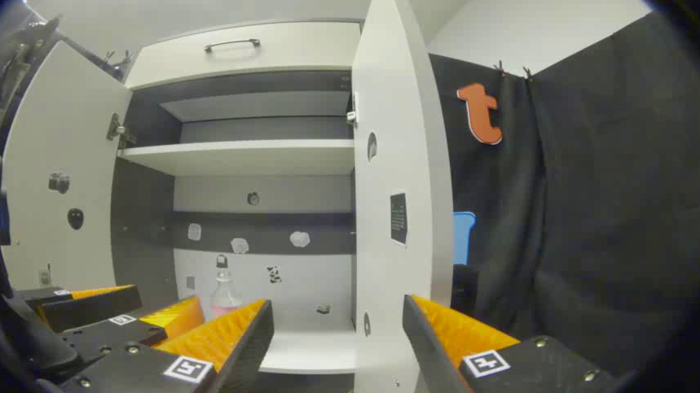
Question: Between pixel [439, 257] and pixel [289, 151], what's closest to the camera?
(A) pixel [289, 151]
(B) pixel [439, 257]
Answer: (B)

Question: Farther one, pixel [314, 77] or pixel [297, 176]?
(A) pixel [314, 77]
(B) pixel [297, 176]
Answer: (B)

Question: How far are pixel [289, 151] and pixel [408, 67] from each other?
(A) 58.3 centimeters
(B) 29.9 centimeters
Answer: (B)

Question: how much farther is pixel [323, 364] compared to pixel [408, 67]
(A) 11.9 centimeters
(B) 24.7 centimeters
Answer: (B)

Question: Pixel [540, 289] — depth?
(A) 7.4 centimeters
(B) 15.9 centimeters
(C) 34.1 centimeters
(D) 73.1 centimeters
Answer: (D)

